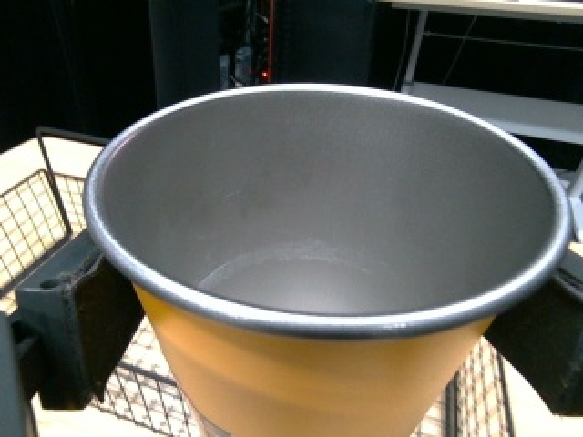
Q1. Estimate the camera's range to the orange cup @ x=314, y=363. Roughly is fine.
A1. ~0.05 m

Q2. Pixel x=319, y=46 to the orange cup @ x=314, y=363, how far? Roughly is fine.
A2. ~1.77 m

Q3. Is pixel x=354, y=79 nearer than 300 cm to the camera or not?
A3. Yes

